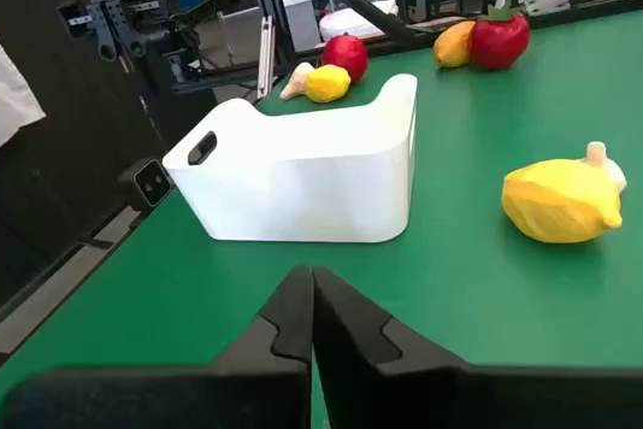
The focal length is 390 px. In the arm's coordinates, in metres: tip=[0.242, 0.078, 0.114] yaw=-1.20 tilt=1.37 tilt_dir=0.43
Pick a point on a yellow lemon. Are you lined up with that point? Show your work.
Yellow lemon: at (560, 200)
Spot straight below the gripper: below the image
Offset right in the image ~ 0.132 m
Offset up in the image ~ 0.108 m
Image right, in the arm's axes = (cos(yaw), sin(yaw)) = (cos(-1.20), sin(-1.20)) = (0.362, -0.932)
Image up, in the arm's axes = (-sin(yaw), cos(yaw)) = (0.932, 0.362)
Move = offset right * image right + offset up * image up = 0.132 * (0.362, -0.932) + 0.108 * (0.932, 0.362) = (0.148, -0.084) m
Goal = tip + move = (0.242, 0.078) + (0.148, -0.084) = (0.390, -0.006) m
Length of the move = sqrt(0.148**2 + (-0.084)**2) = 0.170 m
Lined up (within 0.02 m)? 0.170 >= 0.02, so no
